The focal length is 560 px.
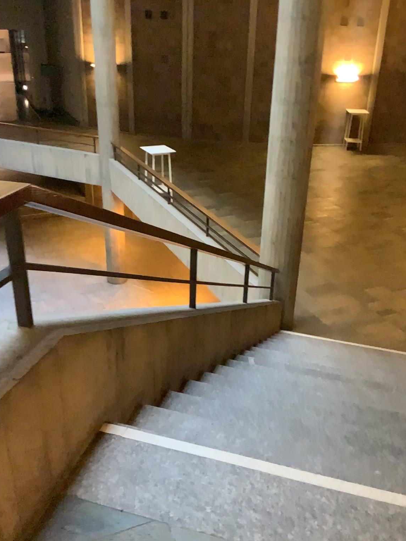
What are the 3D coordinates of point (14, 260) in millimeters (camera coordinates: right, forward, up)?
(-532, 1588, 27)

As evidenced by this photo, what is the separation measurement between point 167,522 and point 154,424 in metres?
0.68

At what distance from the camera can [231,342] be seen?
4045 millimetres

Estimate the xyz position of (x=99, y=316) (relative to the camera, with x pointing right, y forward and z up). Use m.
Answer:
(-0.38, 2.07, -0.17)

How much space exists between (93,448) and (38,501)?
12.7 inches

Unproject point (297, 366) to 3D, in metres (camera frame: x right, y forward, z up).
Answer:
(0.70, 4.12, -0.71)

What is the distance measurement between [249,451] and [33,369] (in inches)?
36.8

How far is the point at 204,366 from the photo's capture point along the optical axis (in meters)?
3.45

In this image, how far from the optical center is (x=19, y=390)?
1496 mm

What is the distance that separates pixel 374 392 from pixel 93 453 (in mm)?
2137

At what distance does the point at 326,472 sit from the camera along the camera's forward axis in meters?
1.93

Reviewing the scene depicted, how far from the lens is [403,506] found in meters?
1.74

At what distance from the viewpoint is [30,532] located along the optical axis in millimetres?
1617

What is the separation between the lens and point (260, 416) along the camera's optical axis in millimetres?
2613

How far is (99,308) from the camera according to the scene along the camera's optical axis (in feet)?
7.31

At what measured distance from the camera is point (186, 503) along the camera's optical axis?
1729 mm
